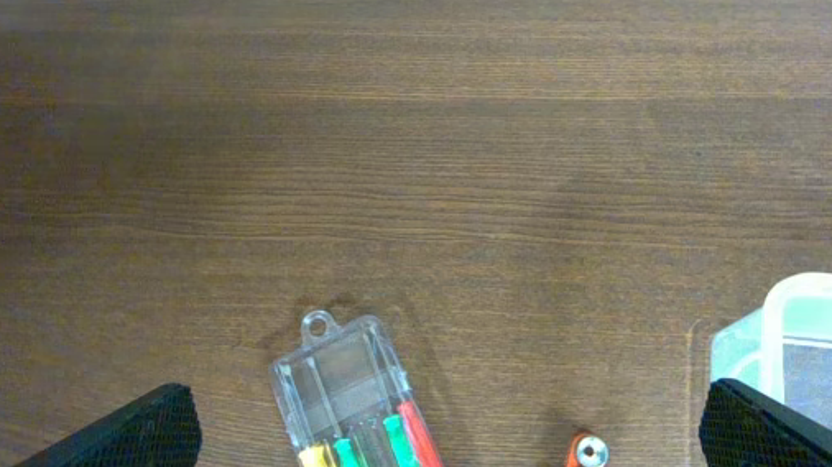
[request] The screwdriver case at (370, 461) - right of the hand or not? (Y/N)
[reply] N.
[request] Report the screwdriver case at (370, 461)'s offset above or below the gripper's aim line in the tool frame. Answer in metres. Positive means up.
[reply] -0.18
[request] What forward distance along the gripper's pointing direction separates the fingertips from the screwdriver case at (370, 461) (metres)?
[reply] 0.14
